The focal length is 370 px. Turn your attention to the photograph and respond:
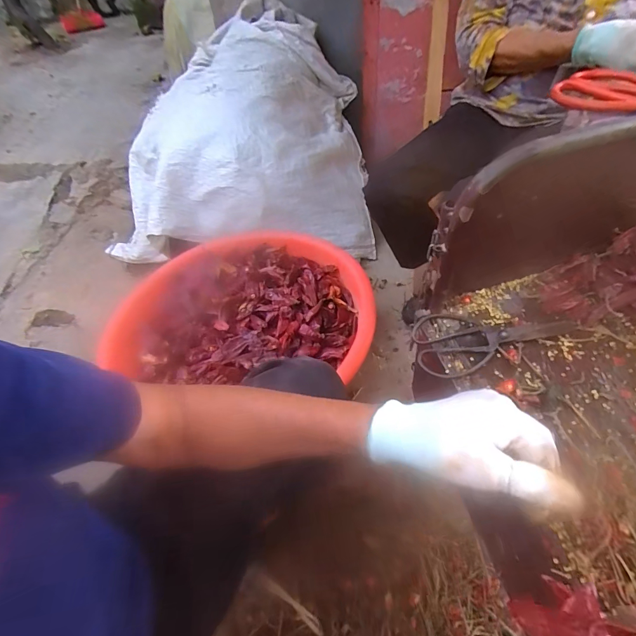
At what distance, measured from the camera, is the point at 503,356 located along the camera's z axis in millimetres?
453

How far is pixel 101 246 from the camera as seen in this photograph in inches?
51.93

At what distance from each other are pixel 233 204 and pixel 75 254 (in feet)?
2.193

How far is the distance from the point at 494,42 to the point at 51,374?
32.36 inches

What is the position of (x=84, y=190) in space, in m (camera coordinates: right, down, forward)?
(-0.937, -0.513, 1.510)

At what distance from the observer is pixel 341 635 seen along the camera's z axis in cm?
58.3

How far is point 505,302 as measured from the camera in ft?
1.660

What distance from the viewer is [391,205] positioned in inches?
29.07

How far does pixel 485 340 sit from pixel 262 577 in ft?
1.818

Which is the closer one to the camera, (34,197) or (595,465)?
(595,465)

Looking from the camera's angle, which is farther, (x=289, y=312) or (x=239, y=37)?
(x=239, y=37)

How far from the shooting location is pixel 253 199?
1020 millimetres

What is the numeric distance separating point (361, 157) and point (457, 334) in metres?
0.824

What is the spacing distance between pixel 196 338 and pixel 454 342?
21.12 inches

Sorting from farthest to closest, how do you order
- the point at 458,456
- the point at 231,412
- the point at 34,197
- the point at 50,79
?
the point at 50,79, the point at 34,197, the point at 231,412, the point at 458,456

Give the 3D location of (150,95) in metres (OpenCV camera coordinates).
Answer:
(-0.882, -1.181, 1.978)

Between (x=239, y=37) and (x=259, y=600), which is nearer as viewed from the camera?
(x=259, y=600)

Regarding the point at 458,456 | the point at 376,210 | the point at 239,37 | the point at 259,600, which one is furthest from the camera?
the point at 239,37

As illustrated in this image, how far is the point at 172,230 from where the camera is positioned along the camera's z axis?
104.0 centimetres

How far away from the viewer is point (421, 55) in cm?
102.8

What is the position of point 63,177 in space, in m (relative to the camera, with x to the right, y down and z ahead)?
(-1.062, -0.589, 1.575)

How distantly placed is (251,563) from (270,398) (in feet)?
1.576

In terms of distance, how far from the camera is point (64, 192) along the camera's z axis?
4.997 ft
